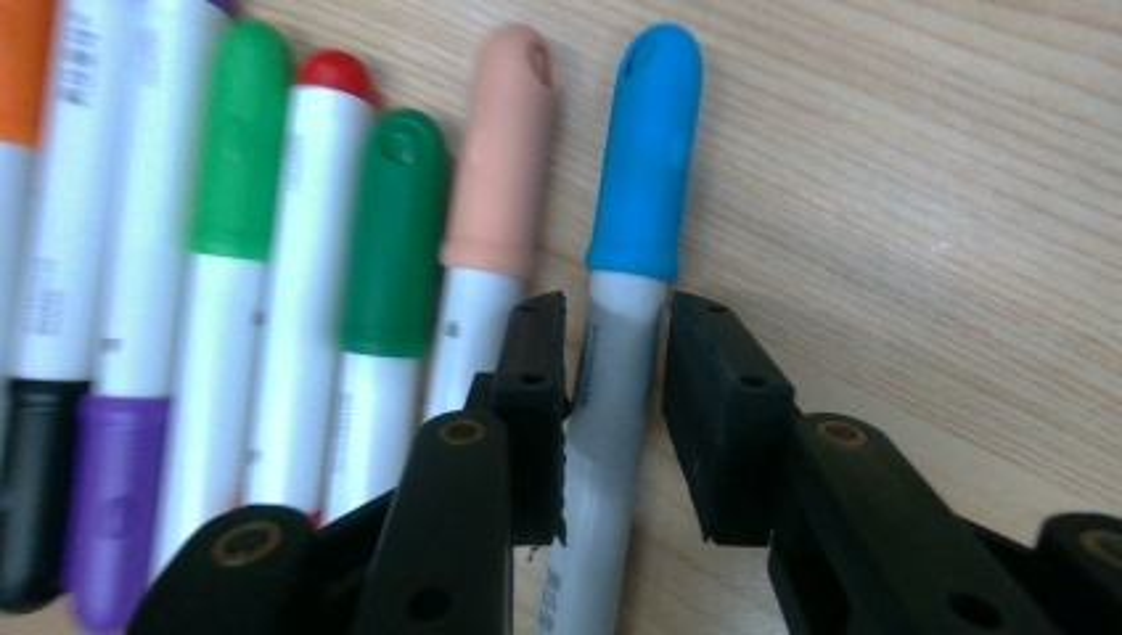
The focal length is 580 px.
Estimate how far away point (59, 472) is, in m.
0.113
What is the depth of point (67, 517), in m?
0.115
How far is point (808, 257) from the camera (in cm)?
11.5
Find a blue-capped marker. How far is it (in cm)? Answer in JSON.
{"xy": [633, 250], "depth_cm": 8.8}
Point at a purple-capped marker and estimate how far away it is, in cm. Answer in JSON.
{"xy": [123, 414], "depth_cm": 11.1}
